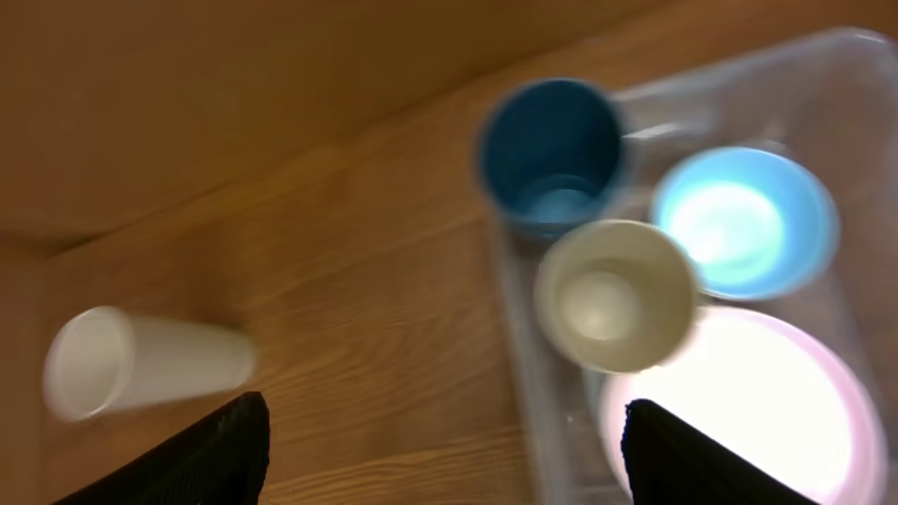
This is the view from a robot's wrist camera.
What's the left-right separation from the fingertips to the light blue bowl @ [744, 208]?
Best guess: 24.6 centimetres to the right.
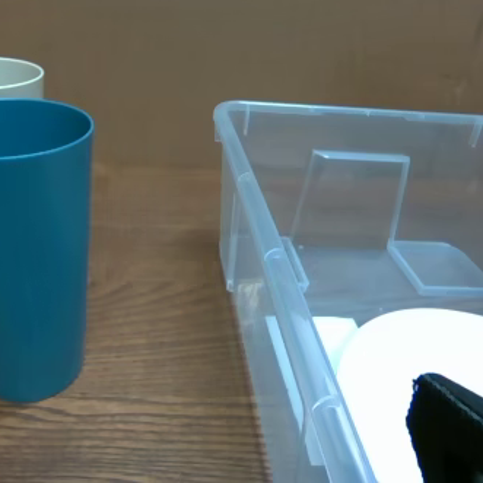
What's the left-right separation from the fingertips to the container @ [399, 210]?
Best guess: 21.1 centimetres to the right.
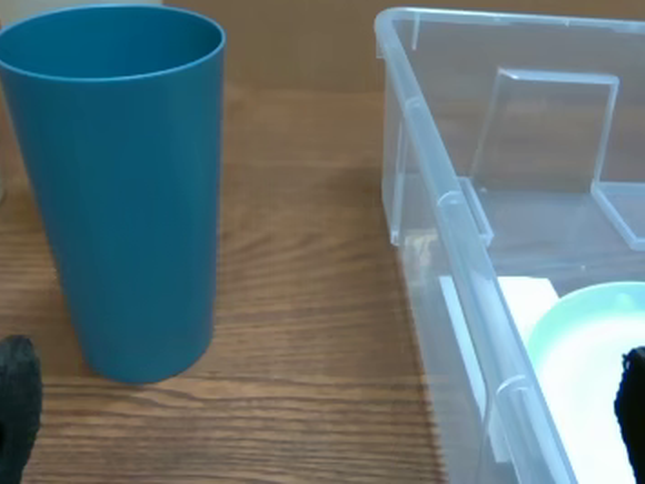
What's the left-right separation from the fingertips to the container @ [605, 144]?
Best guess: 21.1 centimetres to the right.
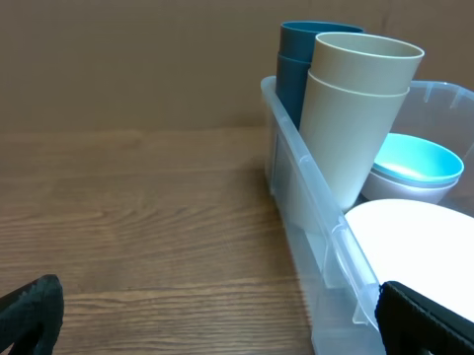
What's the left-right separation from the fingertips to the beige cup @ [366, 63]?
Best guess: 11.3 centimetres to the right.
